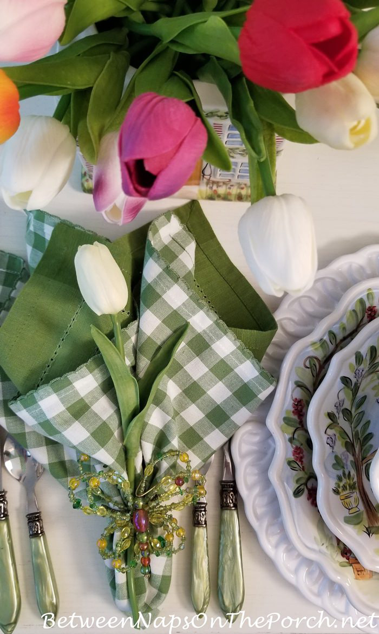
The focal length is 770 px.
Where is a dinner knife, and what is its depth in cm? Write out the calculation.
Pixel: (230, 543)
Edge pixels: (227, 442), (231, 621)
Size in pixels = sqrt((231 - 227)**2 + (621 - 442)**2) = 179 px
Physical size ~ 14.3 cm
Depth = focal length * physical size / size in pixels = 770 * 14.3 / 179 = 61.5 cm
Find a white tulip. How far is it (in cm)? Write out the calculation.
Pixel: (280, 243)
Edge pixels: (270, 196), (290, 294)
Size in pixels = sqrt((290 - 270)**2 + (294 - 196)**2) = 100 px
Physical size ~ 5.5 cm
Depth = focal length * physical size / size in pixels = 770 * 5.5 / 100 = 42.4 cm
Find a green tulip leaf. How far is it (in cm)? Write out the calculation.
Pixel: (152, 388)
Edge pixels: (127, 457), (185, 324)
Size in pixels = sqrt((185 - 127)**2 + (457 - 324)**2) = 145 px
Physical size ~ 11.0 cm
Depth = focal length * physical size / size in pixels = 770 * 11.0 / 145 = 58.4 cm
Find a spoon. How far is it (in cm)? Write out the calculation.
Pixel: (36, 525)
Edge pixels: (11, 436), (54, 616)
Size in pixels = sqrt((54 - 11)**2 + (616 - 436)**2) = 185 px
Physical size ~ 14.7 cm
Depth = focal length * physical size / size in pixels = 770 * 14.7 / 185 = 61.2 cm
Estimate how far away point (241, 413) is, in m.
0.607
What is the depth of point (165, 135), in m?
0.380
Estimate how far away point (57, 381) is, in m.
0.570
